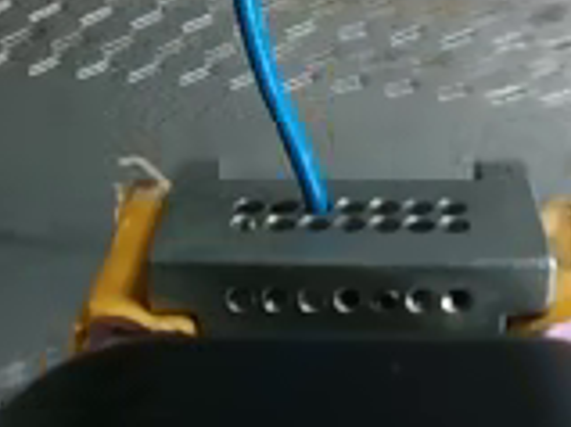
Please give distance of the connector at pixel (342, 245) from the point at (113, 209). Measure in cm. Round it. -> 32 centimetres
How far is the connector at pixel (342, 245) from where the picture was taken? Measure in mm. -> 116 millimetres
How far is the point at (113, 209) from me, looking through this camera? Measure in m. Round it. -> 0.43 metres
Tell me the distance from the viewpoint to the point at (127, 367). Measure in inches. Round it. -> 3 inches
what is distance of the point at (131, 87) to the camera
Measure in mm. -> 422 millimetres
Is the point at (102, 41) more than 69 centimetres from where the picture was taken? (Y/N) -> N
